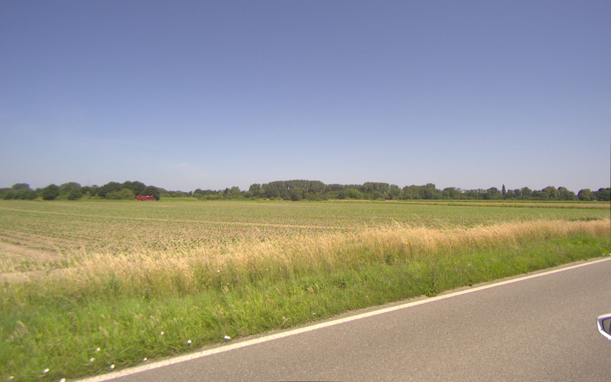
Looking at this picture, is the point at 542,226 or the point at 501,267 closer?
the point at 501,267

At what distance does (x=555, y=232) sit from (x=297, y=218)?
28240mm

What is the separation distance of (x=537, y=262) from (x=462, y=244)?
190cm

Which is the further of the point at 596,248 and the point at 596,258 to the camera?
the point at 596,248

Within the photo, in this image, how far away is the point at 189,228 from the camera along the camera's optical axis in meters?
25.8

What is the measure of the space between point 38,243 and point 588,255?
23.6 meters

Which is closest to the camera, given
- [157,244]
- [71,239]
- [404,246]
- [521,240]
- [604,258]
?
[404,246]

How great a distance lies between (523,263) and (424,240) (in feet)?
7.02

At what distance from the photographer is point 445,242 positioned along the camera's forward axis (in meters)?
8.63

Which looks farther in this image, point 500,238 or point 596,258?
point 500,238

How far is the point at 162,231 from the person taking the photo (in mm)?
22907

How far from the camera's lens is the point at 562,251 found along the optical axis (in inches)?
323

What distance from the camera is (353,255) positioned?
7.16m

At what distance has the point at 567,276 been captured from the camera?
6.23 meters

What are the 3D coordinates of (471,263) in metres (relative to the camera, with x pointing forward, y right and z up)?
(6.58, 3.44, -1.42)

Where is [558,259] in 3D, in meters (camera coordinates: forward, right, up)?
(7.88, 6.30, -1.61)

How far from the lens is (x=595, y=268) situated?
22.8 ft

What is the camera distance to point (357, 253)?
23.1ft

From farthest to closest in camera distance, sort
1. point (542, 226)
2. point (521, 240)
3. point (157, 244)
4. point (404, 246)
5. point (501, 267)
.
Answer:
point (157, 244), point (542, 226), point (521, 240), point (404, 246), point (501, 267)

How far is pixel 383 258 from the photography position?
23.5ft

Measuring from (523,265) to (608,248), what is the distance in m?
5.29

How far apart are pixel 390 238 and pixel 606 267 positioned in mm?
4796

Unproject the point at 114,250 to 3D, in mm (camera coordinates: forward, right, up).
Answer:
(12940, -8005, -2261)
